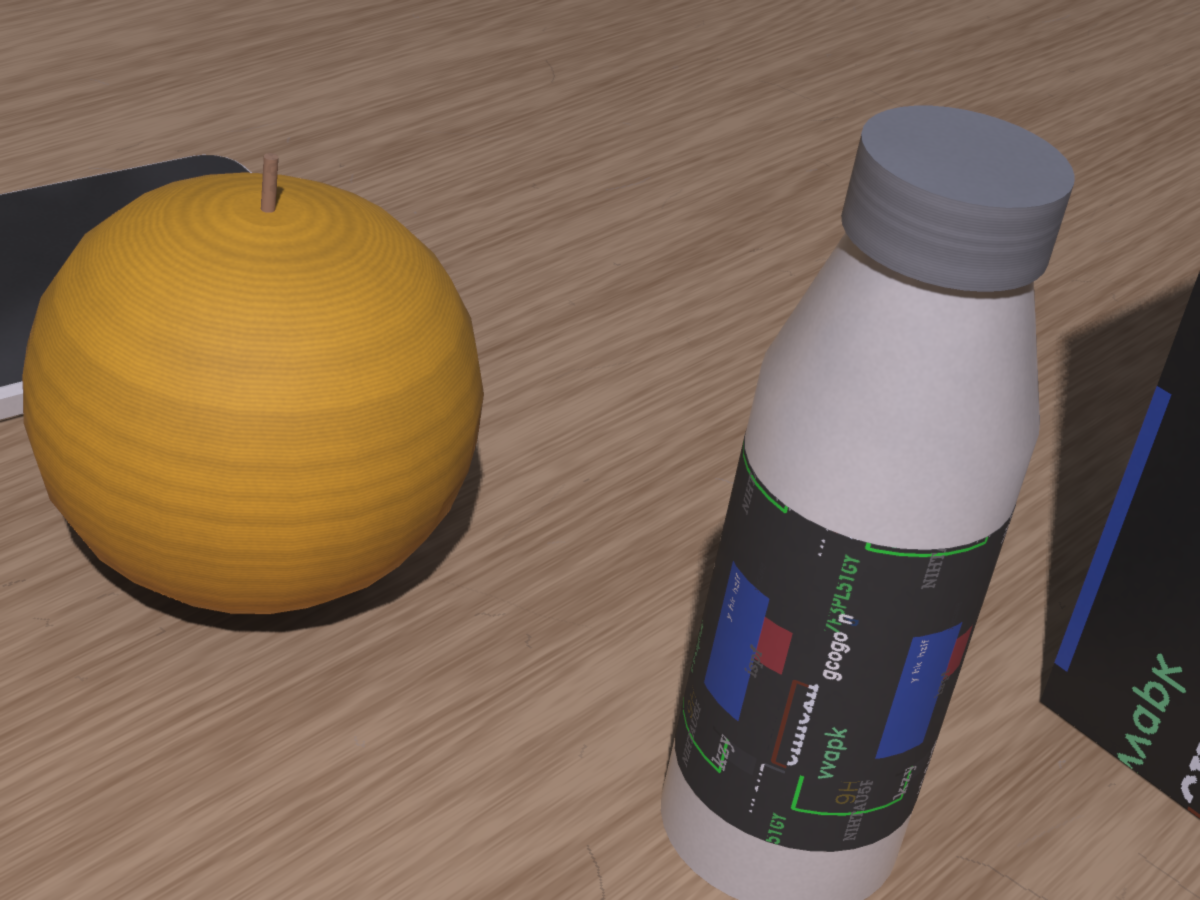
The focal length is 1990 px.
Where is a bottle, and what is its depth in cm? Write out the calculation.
Position in the image: (867, 512)
Edge pixels: (735, 476), (1003, 541)
Size in pixels = sqrt((1003 - 735)**2 + (541 - 476)**2) = 276 px
Real size ~ 4.1 cm
Depth = focal length * real size / size in pixels = 1990 * 4.1 / 276 = 29.6 cm
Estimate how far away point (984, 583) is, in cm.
30.5
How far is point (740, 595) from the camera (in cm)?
30.8
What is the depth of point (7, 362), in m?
0.415
